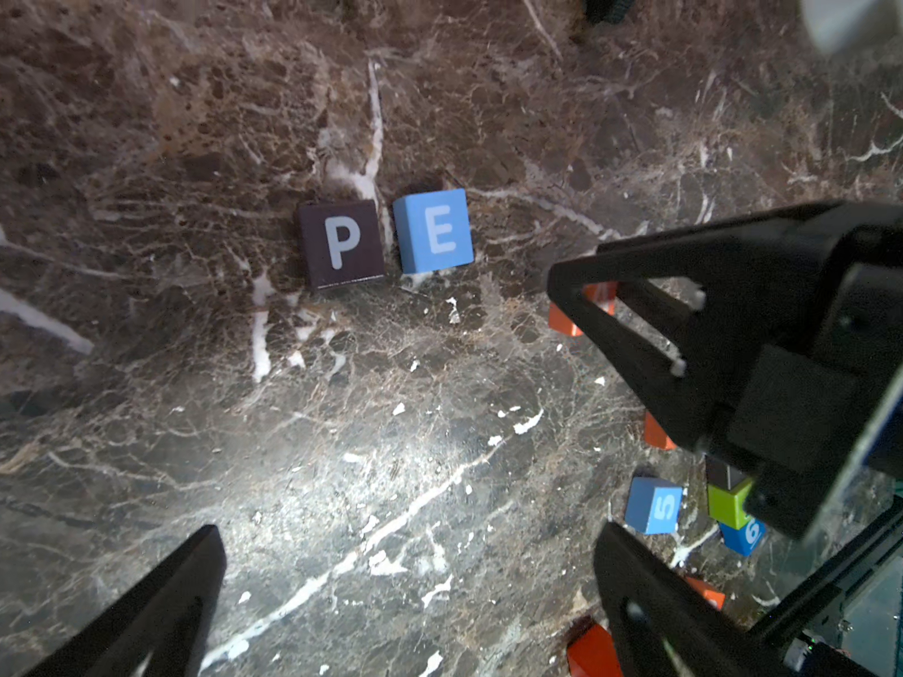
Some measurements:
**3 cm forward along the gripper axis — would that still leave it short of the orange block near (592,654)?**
Yes

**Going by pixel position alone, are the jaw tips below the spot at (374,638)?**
No.

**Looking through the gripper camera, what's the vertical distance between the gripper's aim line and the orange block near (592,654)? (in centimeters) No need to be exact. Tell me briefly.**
Shift 18 cm down to line up.

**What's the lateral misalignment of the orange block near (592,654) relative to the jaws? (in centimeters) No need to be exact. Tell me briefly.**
11 cm to the right to line up with the orange block near (592,654).

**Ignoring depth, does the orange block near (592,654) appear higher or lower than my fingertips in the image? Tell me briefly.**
The orange block near (592,654) is lower in the image.

